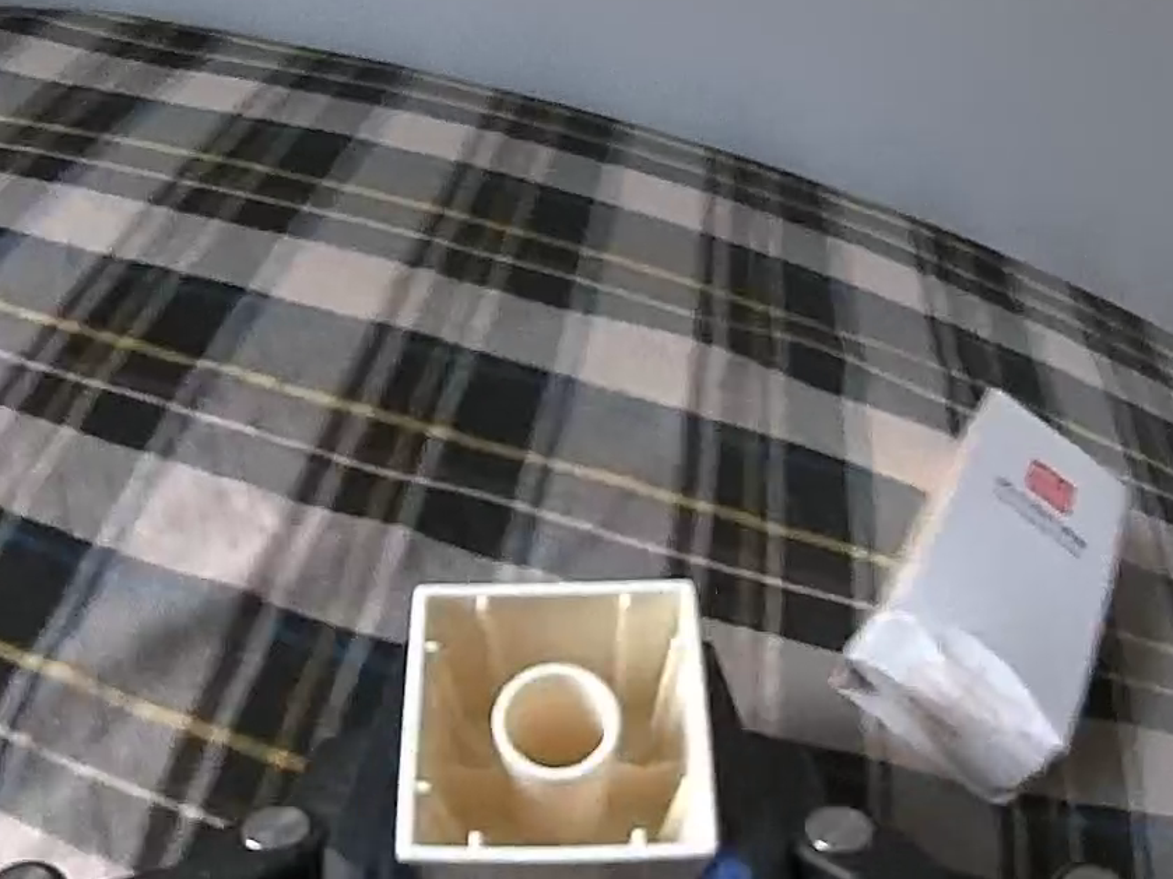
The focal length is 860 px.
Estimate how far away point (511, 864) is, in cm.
7.8
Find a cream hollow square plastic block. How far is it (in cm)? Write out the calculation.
Position in the image: (554, 706)
Edges: (401, 749), (708, 743)
Apparent size = sqrt((708 - 401)^2 + (749 - 743)^2) = 307 px
Actual size: about 3.2 cm
Distance from the camera = focal length * actual size / apparent size = 860 * 3.2 / 307 = 9.0 cm
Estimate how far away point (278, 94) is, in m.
0.233
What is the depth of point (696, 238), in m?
0.225
